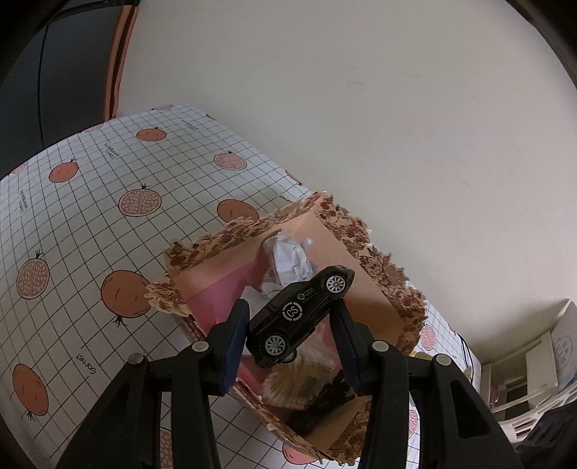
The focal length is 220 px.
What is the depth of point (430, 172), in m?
0.376
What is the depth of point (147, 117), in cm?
40.7
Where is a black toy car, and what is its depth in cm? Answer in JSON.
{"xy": [289, 318], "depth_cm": 10.4}
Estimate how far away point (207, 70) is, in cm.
47.9
